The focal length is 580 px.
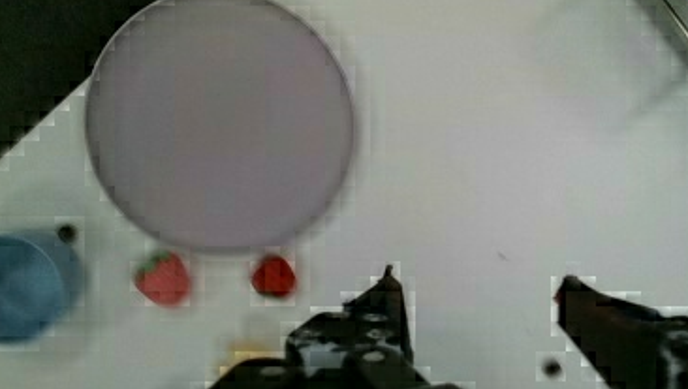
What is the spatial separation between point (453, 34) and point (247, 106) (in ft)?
0.683

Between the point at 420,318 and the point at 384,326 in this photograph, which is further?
the point at 420,318

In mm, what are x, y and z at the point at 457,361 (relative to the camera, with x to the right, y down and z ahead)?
(106, 156, 537)

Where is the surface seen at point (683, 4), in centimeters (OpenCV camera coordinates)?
(32.2, -18.1, 53.8)

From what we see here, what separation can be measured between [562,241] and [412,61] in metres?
0.224

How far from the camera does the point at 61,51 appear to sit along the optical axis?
1232 mm

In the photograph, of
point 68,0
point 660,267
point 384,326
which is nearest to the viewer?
point 384,326

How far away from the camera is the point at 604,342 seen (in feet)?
0.494

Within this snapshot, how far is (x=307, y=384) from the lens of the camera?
10.9 centimetres

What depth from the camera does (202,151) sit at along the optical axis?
0.539 metres

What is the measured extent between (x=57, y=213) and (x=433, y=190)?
352 millimetres

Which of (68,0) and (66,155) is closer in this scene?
(66,155)

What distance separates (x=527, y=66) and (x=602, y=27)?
8.3 cm

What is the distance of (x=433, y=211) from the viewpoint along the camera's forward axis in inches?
21.54

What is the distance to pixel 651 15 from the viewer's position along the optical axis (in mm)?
551

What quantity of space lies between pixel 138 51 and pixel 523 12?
1.183ft

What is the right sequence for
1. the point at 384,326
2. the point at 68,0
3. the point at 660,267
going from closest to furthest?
1. the point at 384,326
2. the point at 660,267
3. the point at 68,0

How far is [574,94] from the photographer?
21.58 inches

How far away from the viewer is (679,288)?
0.534 metres

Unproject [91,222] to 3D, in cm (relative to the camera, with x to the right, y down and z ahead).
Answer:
(-23.5, 2.6, 55.5)

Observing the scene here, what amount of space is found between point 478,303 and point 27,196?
1.421 feet

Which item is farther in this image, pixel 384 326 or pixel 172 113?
pixel 172 113

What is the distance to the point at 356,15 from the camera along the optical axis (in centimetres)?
55.8
